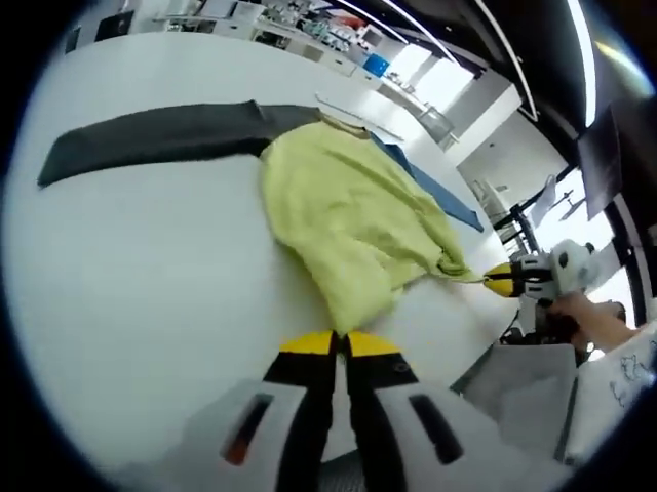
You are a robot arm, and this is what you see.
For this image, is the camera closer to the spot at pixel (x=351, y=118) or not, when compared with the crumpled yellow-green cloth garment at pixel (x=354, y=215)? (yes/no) no
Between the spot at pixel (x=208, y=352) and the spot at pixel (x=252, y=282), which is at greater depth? I'd go with the spot at pixel (x=252, y=282).
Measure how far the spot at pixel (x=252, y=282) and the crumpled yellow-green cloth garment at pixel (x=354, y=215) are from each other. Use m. About 0.135 metres.
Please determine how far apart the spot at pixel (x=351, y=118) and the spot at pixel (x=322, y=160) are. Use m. 0.259 metres or so.
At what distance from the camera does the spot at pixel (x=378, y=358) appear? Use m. Estimated at 0.084 metres.
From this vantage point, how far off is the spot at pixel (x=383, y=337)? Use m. About 0.181 metres from the camera.
